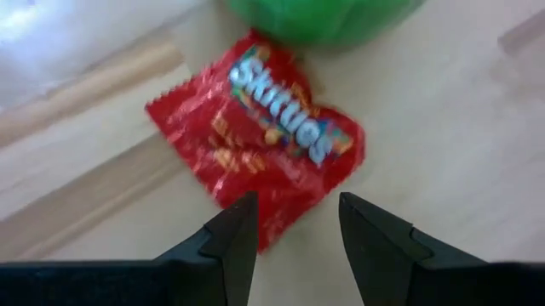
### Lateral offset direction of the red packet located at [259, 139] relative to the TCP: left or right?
Left

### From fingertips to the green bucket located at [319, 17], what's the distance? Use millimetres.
About 71 millimetres

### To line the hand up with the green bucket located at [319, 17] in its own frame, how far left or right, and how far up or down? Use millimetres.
6 millimetres right / 69 millimetres up

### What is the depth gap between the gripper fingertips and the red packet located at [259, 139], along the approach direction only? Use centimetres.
About 2.0 centimetres

